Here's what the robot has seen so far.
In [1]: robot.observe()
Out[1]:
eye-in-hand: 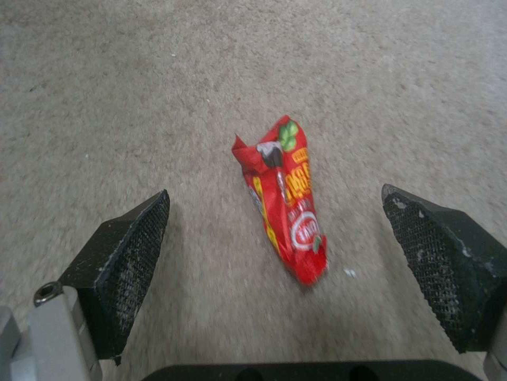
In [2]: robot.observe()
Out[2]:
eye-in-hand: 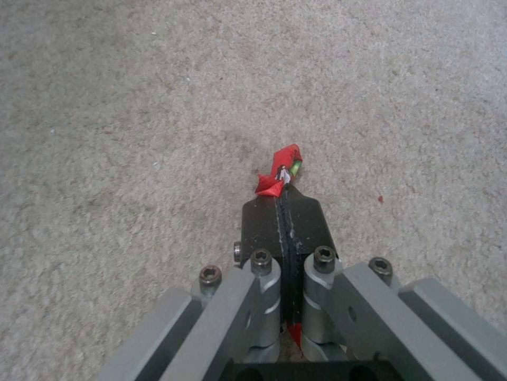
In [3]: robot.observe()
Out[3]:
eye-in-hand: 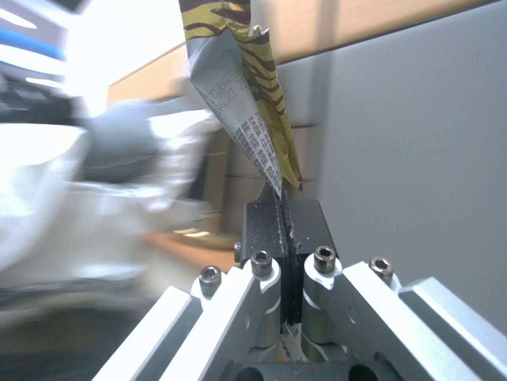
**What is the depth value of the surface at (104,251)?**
~65.2cm

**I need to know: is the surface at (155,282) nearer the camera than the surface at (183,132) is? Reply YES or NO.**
YES

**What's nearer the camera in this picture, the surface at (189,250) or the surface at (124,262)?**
the surface at (189,250)

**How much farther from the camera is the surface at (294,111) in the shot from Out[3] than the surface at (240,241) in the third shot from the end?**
63.7cm

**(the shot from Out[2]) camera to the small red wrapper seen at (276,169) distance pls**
~13.1cm

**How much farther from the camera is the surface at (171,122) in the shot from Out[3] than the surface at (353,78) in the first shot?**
69.4cm

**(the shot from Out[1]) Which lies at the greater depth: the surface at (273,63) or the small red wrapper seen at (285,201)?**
the surface at (273,63)

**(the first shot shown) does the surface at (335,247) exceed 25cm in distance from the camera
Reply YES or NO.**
NO

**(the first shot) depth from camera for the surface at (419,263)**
~9.8cm

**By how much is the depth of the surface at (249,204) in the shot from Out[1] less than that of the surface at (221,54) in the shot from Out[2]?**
2.8cm

